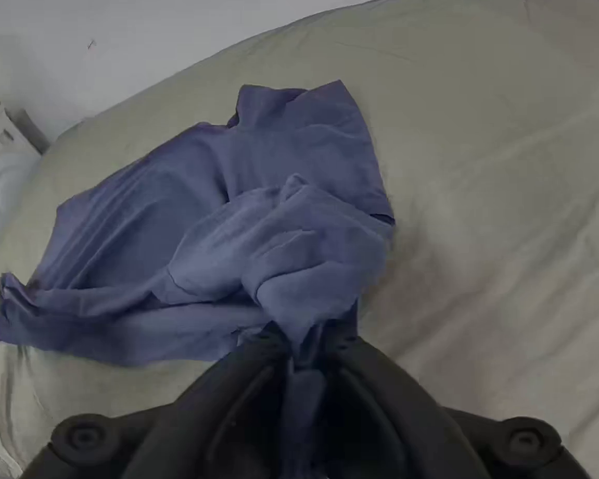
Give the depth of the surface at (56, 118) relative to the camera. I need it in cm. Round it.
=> Relative to the camera, the surface at (56, 118) sits at a depth of 102 cm.
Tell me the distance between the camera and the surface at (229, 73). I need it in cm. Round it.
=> The surface at (229, 73) sits 62 cm from the camera.
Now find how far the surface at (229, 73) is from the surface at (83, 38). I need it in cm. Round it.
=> Measured in 3D, the distance from the surface at (83, 38) to the surface at (229, 73) is 76 cm.
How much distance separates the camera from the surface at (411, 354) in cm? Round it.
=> The distance between the lens and the surface at (411, 354) is 19 cm.
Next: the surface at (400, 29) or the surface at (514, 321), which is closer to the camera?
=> For the surface at (400, 29) versus the surface at (514, 321), closer to the camera is the surface at (514, 321).
